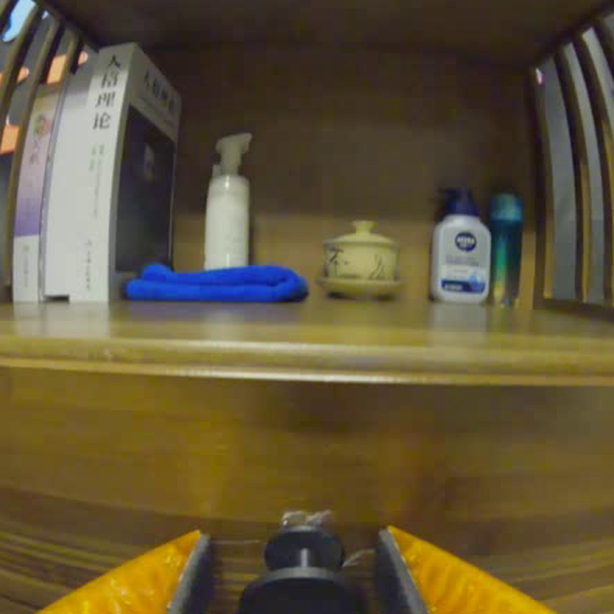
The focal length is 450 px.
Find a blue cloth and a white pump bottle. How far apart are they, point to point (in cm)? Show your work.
Blue cloth: at (267, 282), depth ≈ 32.9 cm
White pump bottle: at (229, 189), depth ≈ 40.0 cm
Difference in the image plane ≈ 13.1 cm
Depth difference = 40.0 - 32.9 = 7.1 cm
Total distance = √(difference in the image plane² + depth difference²) = √(13.1² + 7.1²) = 14.9 cm
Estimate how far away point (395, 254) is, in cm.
39.1
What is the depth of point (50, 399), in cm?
13.5
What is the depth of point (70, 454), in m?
0.139
